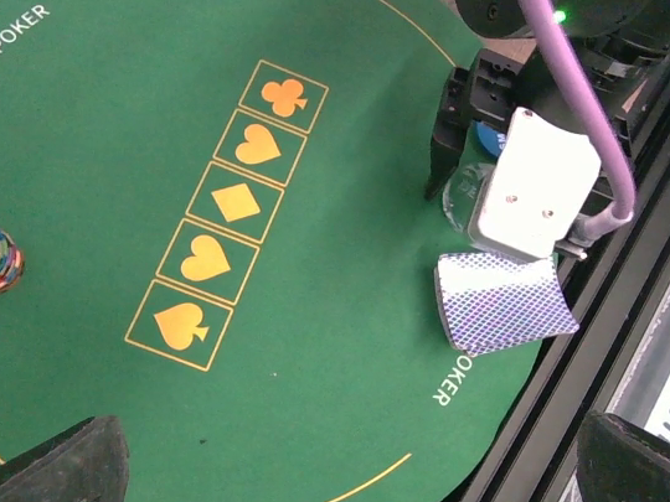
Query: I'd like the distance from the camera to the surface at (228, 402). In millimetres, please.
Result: Approximately 306 millimetres.
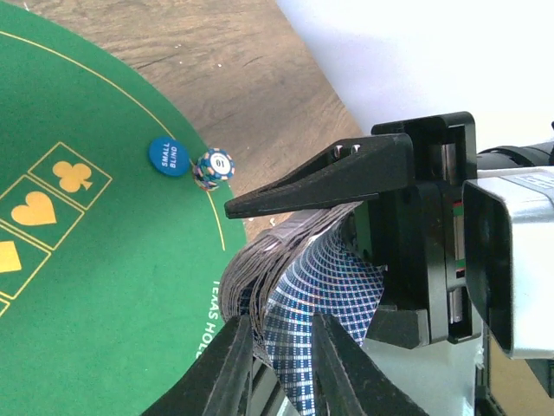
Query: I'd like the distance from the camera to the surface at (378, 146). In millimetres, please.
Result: Approximately 130 millimetres.
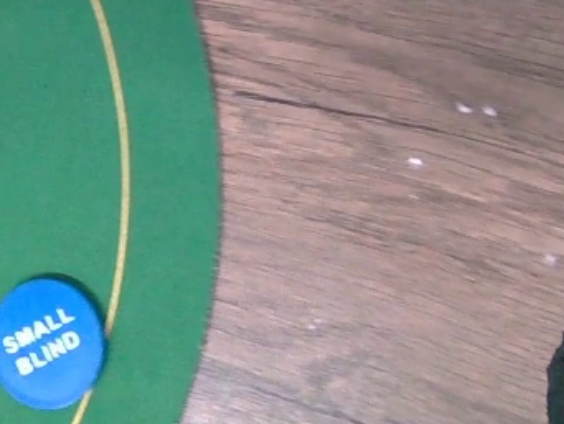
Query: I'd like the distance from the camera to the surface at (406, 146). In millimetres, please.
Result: Approximately 228 millimetres.
